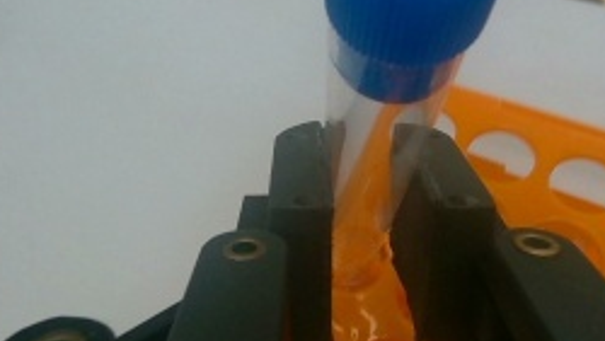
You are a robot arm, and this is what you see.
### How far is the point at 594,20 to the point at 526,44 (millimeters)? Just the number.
35

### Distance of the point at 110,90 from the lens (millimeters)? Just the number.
250

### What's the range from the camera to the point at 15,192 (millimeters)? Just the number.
221

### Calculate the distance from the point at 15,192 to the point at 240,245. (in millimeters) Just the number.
182

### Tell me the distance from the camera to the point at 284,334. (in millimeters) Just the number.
60

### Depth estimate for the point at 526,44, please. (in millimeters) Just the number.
231

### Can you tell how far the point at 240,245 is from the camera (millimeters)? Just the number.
75

